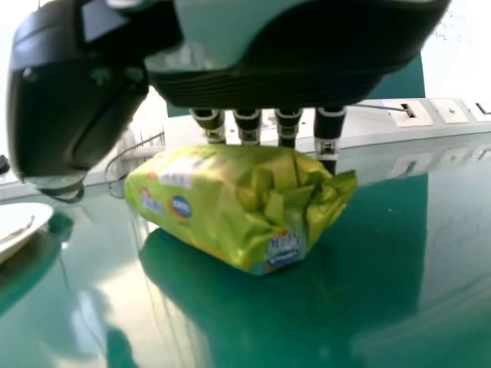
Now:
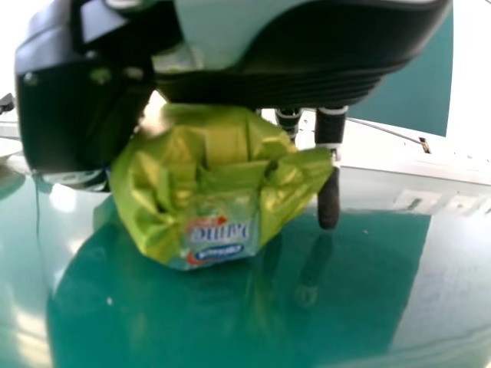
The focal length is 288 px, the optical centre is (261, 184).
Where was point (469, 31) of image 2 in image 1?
out of view
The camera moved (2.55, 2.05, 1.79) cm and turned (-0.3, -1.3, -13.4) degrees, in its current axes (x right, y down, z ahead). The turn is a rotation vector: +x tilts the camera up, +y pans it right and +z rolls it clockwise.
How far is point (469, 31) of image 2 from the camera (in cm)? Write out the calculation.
Match in image 1: out of view, so can't triangulate
Estimated depth ≈ 61.5 cm
